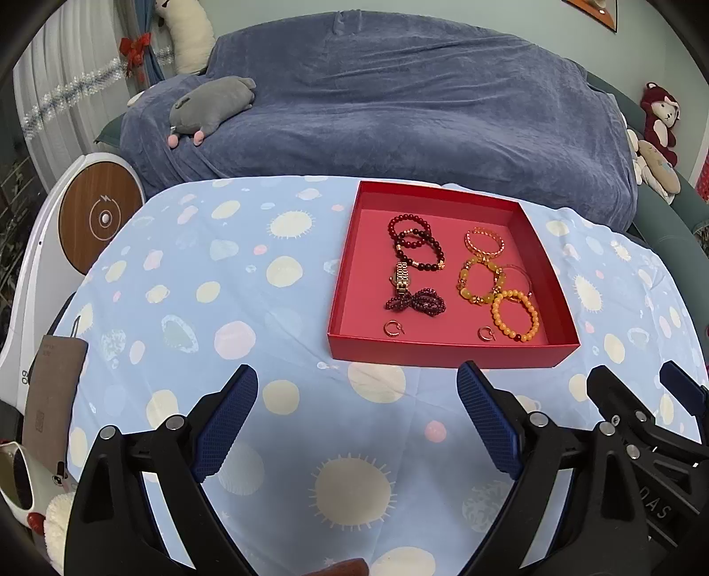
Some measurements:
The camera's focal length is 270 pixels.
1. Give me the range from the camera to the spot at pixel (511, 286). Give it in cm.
30.1
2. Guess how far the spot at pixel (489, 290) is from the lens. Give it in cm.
29.8
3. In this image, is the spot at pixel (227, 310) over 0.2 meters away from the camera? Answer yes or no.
Yes
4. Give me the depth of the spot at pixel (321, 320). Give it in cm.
27.5
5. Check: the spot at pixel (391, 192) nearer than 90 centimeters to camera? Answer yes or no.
Yes
